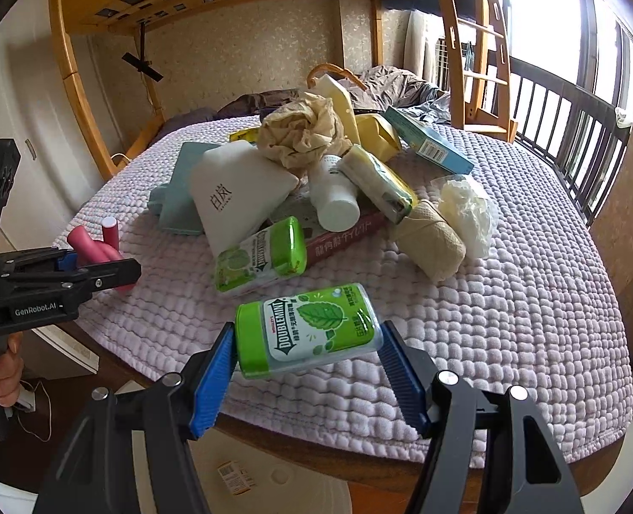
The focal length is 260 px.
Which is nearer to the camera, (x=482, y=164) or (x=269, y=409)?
(x=269, y=409)

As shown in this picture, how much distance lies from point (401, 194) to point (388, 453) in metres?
0.16

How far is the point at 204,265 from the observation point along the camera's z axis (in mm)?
204

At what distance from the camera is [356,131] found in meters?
0.22

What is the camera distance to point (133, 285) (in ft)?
0.64

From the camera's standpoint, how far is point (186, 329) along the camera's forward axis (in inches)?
6.48

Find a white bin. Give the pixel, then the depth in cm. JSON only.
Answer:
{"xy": [281, 489], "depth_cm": 34.0}

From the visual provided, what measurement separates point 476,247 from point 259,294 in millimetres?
157

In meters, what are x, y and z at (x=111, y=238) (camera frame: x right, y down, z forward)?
(-0.188, -0.020, 0.189)

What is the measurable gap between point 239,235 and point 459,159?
0.756 ft

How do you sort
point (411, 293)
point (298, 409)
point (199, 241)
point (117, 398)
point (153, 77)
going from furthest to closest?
point (153, 77) → point (199, 241) → point (411, 293) → point (298, 409) → point (117, 398)

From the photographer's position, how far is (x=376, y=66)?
78.28 inches

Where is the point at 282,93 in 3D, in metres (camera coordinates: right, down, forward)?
(-0.265, -1.317, 1.817)

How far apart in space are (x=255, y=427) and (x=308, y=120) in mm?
187

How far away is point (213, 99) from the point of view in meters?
1.94

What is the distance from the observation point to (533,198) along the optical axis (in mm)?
229

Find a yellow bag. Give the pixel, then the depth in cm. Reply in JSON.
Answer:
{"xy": [379, 135], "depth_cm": 23.2}

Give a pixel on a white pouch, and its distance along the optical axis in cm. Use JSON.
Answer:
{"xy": [234, 199], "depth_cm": 18.2}

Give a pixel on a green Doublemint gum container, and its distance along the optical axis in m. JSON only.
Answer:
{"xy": [308, 329], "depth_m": 0.113}

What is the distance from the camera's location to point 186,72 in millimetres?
1679

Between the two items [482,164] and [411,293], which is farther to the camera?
[482,164]

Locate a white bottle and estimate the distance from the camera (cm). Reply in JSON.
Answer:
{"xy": [334, 195], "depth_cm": 16.2}
